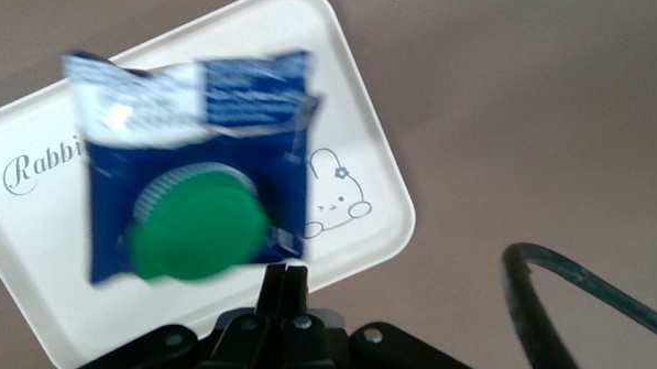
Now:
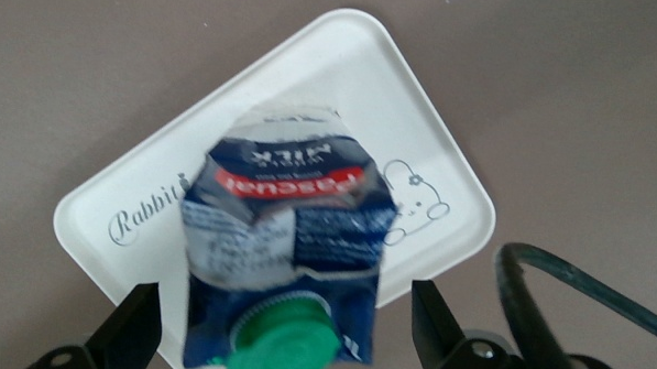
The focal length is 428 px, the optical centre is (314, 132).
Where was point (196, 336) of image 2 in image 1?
moved
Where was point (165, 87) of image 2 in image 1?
[99, 29]
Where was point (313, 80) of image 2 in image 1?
[254, 50]
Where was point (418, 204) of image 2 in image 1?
[341, 199]
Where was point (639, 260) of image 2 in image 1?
[548, 291]
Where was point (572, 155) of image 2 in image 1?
[497, 173]
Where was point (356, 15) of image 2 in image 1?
out of view
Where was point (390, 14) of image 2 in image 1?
[340, 0]
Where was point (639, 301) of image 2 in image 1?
hidden
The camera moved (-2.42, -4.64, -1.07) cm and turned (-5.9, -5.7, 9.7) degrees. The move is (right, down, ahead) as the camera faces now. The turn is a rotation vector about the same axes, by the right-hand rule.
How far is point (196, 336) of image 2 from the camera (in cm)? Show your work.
In image 1: it moved, so can't triangulate
Depth ≈ 14.3 cm
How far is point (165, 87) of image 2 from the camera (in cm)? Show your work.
In image 1: (99, 29)
Lens distortion: small
Without the rotation = (99, 29) rotated by (5.9, 5.7, -9.7) degrees = (128, 21)
Shift in y = 21 - 87 = -66 px
Pixels from centre = 21 - 132 = -111 px
Depth = (focal length · move down - pixels from centre · move ahead) / shift = (428 · (-4.64) - (-111) · (-1.07)) / (-66) = (-1985.92 - 118.77) / (-66) = -2104.69 / (-66) = 31.9 cm
